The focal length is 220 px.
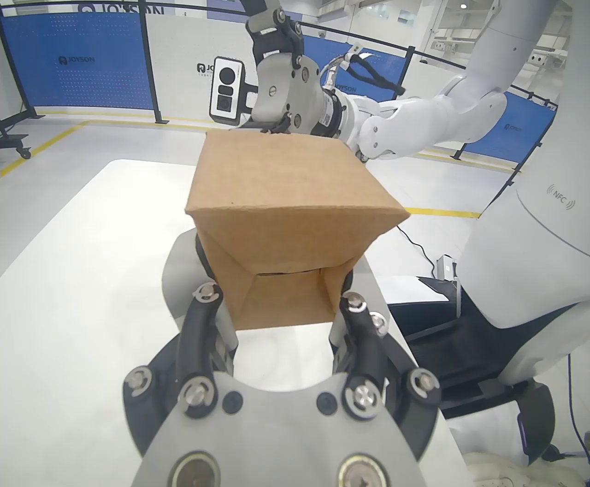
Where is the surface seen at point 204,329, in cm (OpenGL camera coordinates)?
(-2.7, -2.8, -7.6)

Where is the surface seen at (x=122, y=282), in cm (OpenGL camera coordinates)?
(-23.5, -5.2, -31.7)

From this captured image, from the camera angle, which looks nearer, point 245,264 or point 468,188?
point 245,264

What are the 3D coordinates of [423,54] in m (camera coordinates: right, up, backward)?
(1.664, 2.270, -2.404)

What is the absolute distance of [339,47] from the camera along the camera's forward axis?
7.533 ft

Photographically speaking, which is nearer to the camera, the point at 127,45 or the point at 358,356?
the point at 358,356

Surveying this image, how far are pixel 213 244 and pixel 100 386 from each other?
0.869 feet

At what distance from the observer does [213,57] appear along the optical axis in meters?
2.26

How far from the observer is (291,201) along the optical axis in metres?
0.07

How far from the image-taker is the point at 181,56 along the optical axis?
2226mm

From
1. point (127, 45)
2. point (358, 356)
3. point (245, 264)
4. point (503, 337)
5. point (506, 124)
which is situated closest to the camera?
point (358, 356)

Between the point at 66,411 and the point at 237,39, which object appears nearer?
the point at 66,411

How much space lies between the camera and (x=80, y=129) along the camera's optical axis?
2.21 meters

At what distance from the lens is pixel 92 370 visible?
0.23 meters

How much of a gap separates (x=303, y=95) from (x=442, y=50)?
4507 millimetres

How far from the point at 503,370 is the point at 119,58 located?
365.8cm

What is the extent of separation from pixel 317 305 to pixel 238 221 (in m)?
0.07

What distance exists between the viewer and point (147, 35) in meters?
2.06

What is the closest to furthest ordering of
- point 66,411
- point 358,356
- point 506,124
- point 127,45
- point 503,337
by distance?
1. point 358,356
2. point 66,411
3. point 503,337
4. point 127,45
5. point 506,124

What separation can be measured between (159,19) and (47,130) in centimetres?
164.1

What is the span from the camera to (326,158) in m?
0.10

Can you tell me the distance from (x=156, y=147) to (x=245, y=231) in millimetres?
2588

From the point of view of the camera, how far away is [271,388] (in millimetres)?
251
